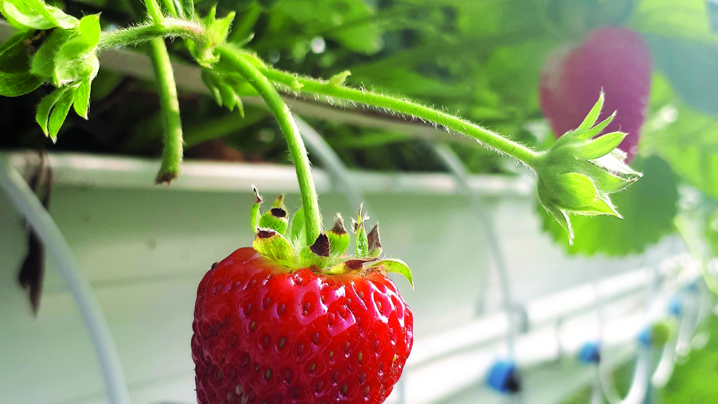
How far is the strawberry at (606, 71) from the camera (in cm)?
30.0
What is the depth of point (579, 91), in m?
0.28
